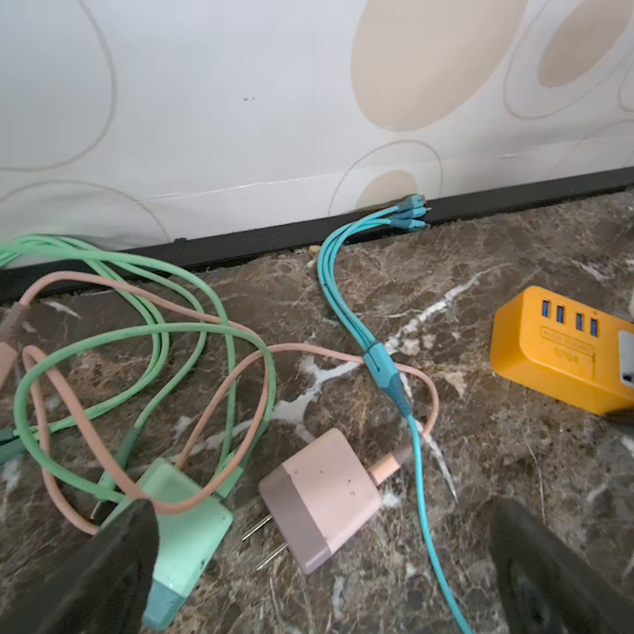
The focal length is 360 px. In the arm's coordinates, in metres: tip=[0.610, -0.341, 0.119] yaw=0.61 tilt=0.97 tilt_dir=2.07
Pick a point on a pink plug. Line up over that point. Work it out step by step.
Pink plug: pixel (320, 497)
Spot straight below the gripper: (293, 526)
Gap right in the image ≈ 0.012 m
Gap up in the image ≈ 0.011 m
Image right, in the arm's axes = (cos(yaw), sin(yaw)) = (cos(0.61), sin(0.61)) = (0.820, 0.573)
Image up, in the arm's axes = (-sin(yaw), cos(yaw)) = (-0.573, 0.820)
Move = gap right · image right + gap up · image up = 0.012 · (0.820, 0.573) + 0.011 · (-0.573, 0.820) = (0.004, 0.016) m
Goal = tip + move = (0.610, -0.341) + (0.004, 0.016) = (0.614, -0.325) m
Distance to move = √(0.004² + 0.016²) = 0.016 m
Lined up before the move (within 0.02 m)? 0.016 < 0.02, so yes
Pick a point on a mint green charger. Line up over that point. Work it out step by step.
Mint green charger: pixel (182, 530)
Spot straight below the gripper: (293, 526)
Gap right in the image ≈ -0.045 m
Gap up in the image ≈ 0.000 m
Image right, in the arm's axes = (cos(yaw), sin(yaw)) = (cos(0.61), sin(0.61)) = (0.820, 0.573)
Image up, in the arm's axes = (-sin(yaw), cos(yaw)) = (-0.573, 0.820)
Move = gap right · image right + gap up · image up = -0.045 · (0.820, 0.573) + 0.000 · (-0.573, 0.820) = (-0.037, -0.026) m
Goal = tip + move = (0.610, -0.341) + (-0.037, -0.026) = (0.573, -0.367) m
Distance to move = √((-0.037)² + (-0.026)²) = 0.045 m
Lined up before the move (within 0.02 m)? 0.045 ≥ 0.02, so no
